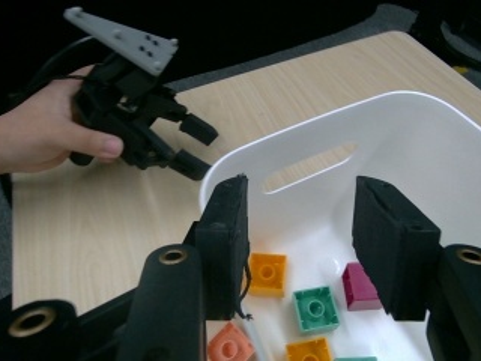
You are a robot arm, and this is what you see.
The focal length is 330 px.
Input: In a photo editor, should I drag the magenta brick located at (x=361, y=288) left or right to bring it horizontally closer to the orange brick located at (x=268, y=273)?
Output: left
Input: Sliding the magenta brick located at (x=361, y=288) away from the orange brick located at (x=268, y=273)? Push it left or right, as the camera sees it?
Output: right
